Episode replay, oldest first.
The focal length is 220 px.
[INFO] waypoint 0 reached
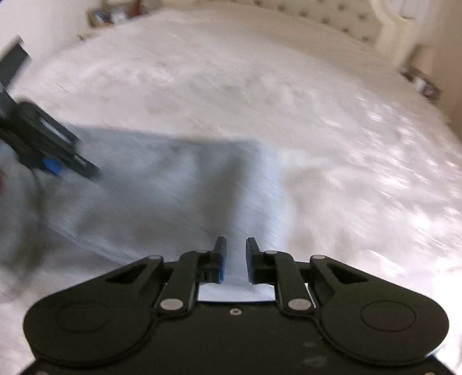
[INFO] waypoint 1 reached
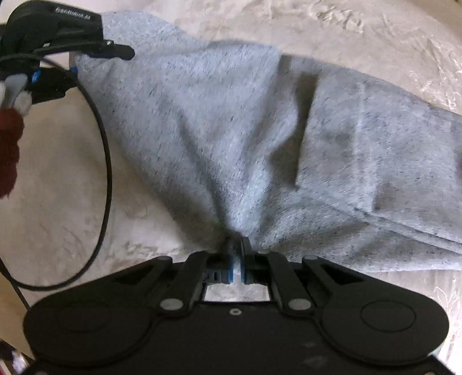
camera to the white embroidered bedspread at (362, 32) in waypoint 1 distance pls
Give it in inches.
10.4 inches.

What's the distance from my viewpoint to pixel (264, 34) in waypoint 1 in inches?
11.1 inches.

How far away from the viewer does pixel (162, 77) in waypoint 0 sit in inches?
16.5 inches.

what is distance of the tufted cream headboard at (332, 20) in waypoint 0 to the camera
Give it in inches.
37.0 inches.

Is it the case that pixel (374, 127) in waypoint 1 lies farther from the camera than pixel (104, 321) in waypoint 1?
Yes.

